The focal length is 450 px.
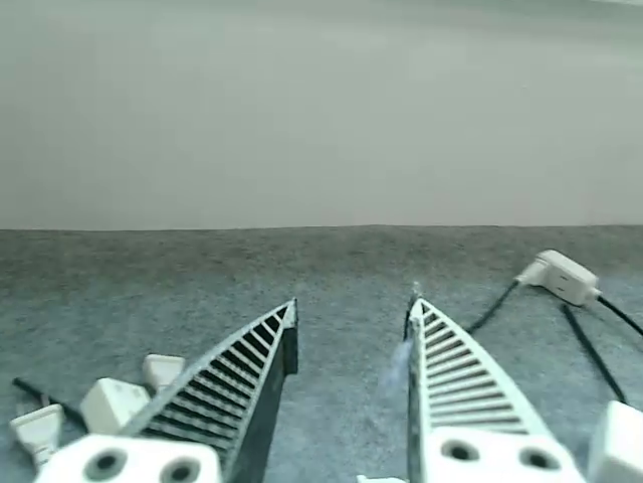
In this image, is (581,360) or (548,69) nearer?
(581,360)

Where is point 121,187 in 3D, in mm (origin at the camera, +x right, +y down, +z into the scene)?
(-188, -53, 429)

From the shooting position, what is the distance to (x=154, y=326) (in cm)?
31.8

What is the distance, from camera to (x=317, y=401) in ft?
0.89

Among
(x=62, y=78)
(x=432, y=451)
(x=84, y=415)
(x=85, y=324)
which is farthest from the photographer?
(x=62, y=78)

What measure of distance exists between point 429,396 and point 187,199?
0.40 metres

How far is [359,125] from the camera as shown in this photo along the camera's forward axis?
0.44 meters

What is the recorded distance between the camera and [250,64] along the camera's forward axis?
393 mm

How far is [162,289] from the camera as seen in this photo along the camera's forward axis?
0.36 m

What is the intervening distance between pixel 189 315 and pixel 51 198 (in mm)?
202

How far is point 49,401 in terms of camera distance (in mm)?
250

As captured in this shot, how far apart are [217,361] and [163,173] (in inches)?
14.15

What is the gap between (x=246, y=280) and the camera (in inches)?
14.97

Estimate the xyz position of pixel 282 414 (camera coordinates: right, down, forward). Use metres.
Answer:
(-0.022, 0.097, 0.261)

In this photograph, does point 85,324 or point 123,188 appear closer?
point 85,324

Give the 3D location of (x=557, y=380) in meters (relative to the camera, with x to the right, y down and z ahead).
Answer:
(0.158, 0.092, 0.306)

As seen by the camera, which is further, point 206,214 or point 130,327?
point 206,214

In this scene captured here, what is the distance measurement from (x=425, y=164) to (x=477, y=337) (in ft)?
0.67

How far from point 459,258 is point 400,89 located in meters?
0.17

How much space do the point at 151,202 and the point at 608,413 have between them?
1.307 ft

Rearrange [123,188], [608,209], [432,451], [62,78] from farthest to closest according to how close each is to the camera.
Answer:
[608,209]
[123,188]
[62,78]
[432,451]

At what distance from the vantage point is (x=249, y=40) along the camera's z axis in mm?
383

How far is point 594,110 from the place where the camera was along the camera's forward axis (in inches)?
18.89
